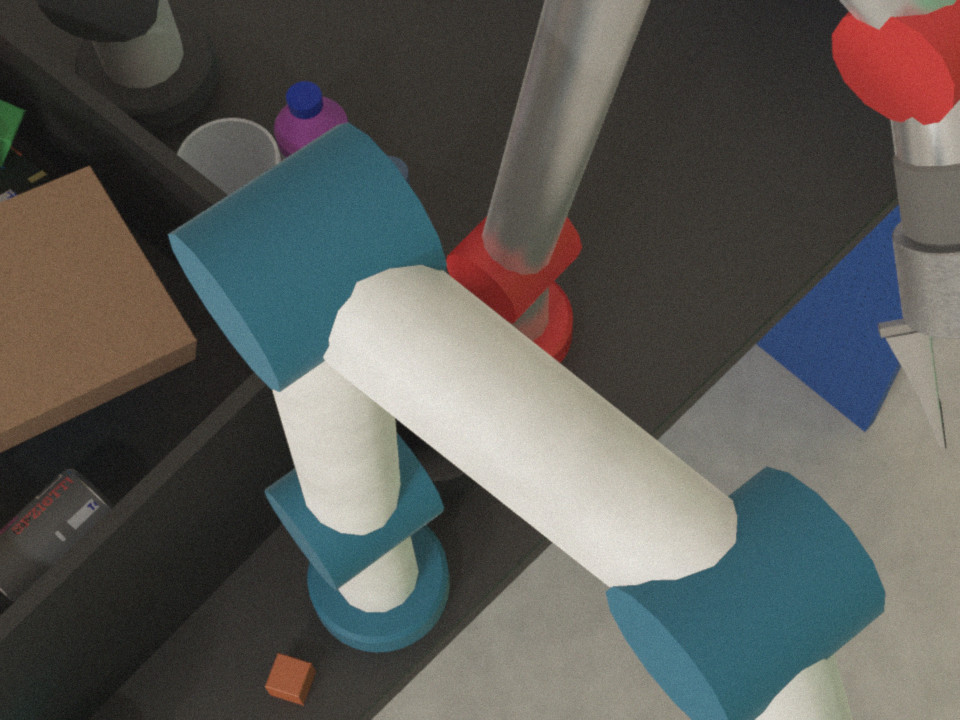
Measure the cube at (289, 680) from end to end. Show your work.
True size ≈ 3.1 cm
Opposite edges: (283, 698), (297, 659)
Size in the image = √((297 - 283)² + (698 - 659)²) = 41 px
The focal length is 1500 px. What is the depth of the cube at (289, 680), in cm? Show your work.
Depth = focal length · true size / size in the image = 1500 · 3.1 / 41 = 113.4 cm
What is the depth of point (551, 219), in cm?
107.0
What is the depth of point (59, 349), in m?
1.102
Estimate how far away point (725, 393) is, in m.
2.232
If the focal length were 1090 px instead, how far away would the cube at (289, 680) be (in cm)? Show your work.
Depth = focal length · true size / size in the image = 1090 · 3.1 / 41 = 82.4 cm
